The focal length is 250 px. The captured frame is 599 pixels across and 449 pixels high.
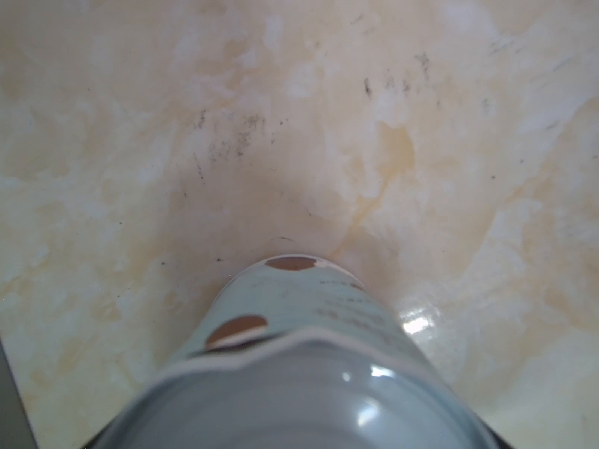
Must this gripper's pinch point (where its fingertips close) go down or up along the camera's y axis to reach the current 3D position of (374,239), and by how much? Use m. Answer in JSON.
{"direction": "up", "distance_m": 0.041}

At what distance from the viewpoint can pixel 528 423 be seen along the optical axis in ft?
0.331

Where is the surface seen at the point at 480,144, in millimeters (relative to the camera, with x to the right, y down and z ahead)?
(68, -28, 95)

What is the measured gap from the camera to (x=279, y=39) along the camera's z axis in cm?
9.8

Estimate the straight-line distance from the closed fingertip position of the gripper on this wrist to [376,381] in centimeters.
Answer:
3.7

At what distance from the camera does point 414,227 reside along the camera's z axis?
9.9 cm

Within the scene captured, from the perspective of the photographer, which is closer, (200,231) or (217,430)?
(217,430)

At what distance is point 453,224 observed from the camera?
0.098 m

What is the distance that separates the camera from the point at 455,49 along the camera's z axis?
0.093 m

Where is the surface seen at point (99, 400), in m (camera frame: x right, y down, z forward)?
(-0.089, 0.073, 0.113)

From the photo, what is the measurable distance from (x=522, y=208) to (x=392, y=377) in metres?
0.077

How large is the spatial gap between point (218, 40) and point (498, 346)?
0.516ft

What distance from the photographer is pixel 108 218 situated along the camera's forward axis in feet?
0.353

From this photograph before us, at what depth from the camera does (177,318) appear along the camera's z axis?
108mm

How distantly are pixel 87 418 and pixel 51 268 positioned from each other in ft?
0.212

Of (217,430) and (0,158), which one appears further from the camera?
(0,158)

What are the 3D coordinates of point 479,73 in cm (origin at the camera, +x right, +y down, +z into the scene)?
(6.7, -5.3, 9.3)

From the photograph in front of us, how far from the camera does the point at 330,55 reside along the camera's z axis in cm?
9.7

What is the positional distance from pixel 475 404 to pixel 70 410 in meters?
0.172

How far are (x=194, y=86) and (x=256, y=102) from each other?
0.088 feet

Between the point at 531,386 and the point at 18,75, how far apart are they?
0.243 m

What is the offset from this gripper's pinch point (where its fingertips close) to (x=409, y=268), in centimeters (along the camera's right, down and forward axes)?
(4.6, -3.0, 0.3)

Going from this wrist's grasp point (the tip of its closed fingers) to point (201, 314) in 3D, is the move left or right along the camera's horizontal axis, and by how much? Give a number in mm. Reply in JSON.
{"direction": "left", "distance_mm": 38}

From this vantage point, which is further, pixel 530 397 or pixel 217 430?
pixel 530 397

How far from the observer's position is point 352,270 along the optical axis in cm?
10.2
